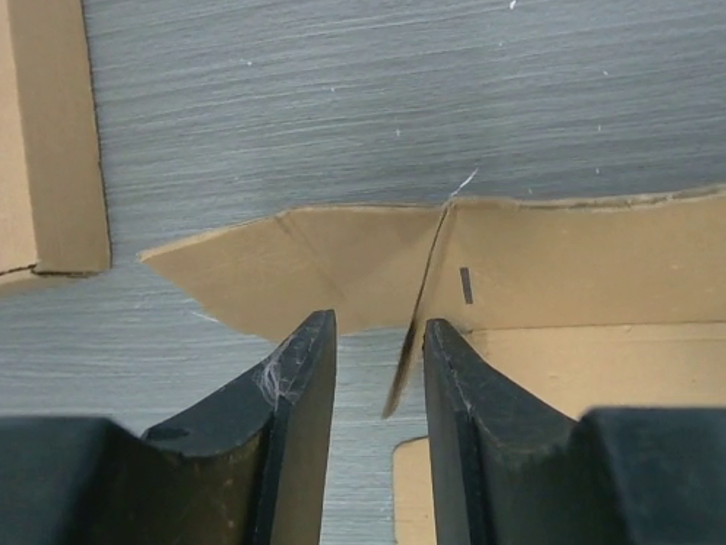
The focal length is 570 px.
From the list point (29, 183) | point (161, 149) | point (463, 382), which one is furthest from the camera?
point (161, 149)

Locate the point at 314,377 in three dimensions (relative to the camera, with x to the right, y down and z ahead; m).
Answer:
(-0.009, 0.019, 0.107)

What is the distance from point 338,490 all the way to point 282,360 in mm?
293

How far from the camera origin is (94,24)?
43.3 centimetres

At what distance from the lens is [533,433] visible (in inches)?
2.95

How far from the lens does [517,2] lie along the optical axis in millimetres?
365

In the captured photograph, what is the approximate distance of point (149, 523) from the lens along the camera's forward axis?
4.2 centimetres

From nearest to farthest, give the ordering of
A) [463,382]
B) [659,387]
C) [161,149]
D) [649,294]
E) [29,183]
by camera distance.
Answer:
1. [463,382]
2. [649,294]
3. [659,387]
4. [29,183]
5. [161,149]

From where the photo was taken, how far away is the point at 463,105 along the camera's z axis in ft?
1.213

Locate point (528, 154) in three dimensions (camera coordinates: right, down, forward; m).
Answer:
(0.105, -0.075, 0.359)

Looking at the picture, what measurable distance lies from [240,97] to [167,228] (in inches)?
4.21

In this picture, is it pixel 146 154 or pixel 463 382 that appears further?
pixel 146 154

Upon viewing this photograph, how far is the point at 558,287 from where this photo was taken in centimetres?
27.4

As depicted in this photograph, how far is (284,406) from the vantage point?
8.8 cm

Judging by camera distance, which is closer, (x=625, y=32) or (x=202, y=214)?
(x=625, y=32)

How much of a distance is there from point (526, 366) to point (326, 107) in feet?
0.707

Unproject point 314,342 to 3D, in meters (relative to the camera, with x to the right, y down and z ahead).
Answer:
(-0.010, 0.015, 0.122)

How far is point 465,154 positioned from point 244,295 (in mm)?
171

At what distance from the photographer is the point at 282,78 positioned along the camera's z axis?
1.306ft

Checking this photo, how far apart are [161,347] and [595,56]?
349 millimetres

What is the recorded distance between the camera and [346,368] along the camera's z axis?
0.377m

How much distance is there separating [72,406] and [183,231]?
151mm

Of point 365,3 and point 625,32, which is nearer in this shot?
point 625,32
